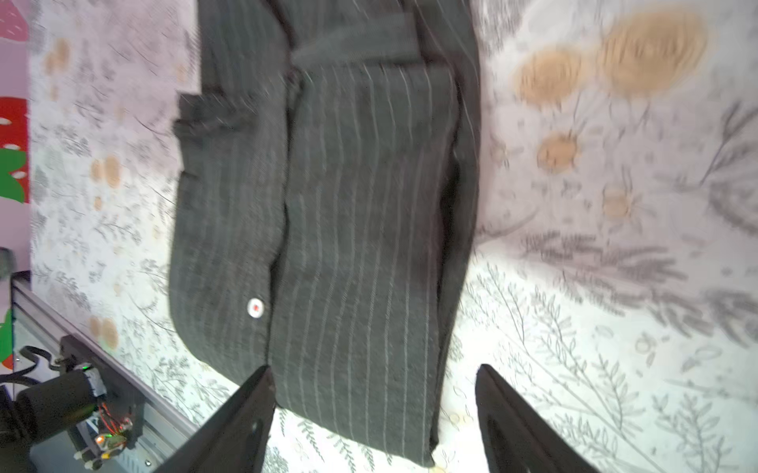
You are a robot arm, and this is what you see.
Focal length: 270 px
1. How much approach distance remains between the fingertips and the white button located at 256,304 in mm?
Approx. 79 millimeters.
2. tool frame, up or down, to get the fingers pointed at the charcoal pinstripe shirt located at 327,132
Up.
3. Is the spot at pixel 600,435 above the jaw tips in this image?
No.
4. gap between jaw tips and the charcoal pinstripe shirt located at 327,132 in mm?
Approx. 133 millimeters.
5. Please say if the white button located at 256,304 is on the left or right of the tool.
Left.
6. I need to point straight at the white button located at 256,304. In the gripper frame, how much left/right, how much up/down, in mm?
Left by 78 millimeters; down by 36 millimeters.
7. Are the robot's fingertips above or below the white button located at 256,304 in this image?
Below.
